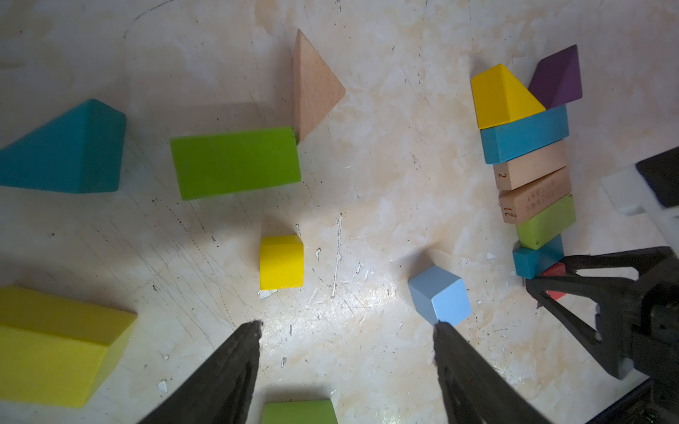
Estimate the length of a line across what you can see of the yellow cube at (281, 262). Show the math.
Actual span ≈ 2.5 cm
Edge pixels: (260, 263), (303, 262)
Span in pixels = √((303 − 260)² + (263 − 262)²) = 43 px
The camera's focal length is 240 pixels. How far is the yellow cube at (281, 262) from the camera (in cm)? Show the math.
Depth = focal length × actual span ÷ span in pixels = 240 × 2.5 ÷ 43 = 14.0 cm
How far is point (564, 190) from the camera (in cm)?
22.6
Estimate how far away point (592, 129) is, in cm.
25.7
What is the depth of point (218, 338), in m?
0.153
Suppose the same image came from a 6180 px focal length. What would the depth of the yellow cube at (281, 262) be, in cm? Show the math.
Depth = focal length × actual span ÷ span in pixels = 6180 × 2.5 ÷ 43 = 359.3 cm
